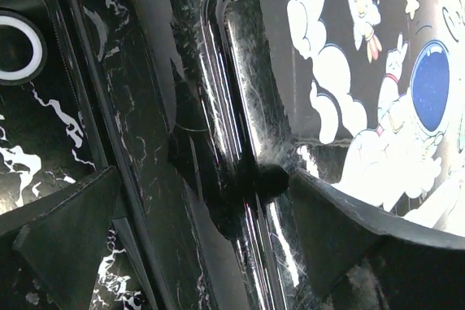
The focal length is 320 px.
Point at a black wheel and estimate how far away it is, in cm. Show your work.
Pixel: (3, 45)
Edges: (4, 10), (4, 85)
Apparent size = 85 − 10 = 75 px
Physical size ≈ 6.1 cm
Depth = focal length × physical size ÷ apparent size = 320 × 6.1 ÷ 75 = 26.0 cm
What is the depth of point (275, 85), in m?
0.138
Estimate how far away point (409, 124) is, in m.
0.219
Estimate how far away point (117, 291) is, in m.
0.349
